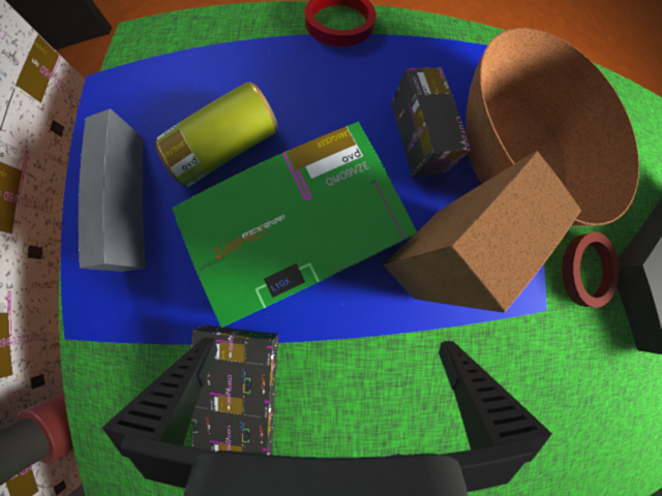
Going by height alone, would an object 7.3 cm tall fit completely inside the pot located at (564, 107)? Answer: yes
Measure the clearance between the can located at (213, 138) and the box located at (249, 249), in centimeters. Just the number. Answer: 3.1
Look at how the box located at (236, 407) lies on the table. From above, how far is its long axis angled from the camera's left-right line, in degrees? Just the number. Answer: 85
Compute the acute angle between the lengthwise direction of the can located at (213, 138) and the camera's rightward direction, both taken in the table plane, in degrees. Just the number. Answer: 32
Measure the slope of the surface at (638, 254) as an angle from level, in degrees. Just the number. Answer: 90
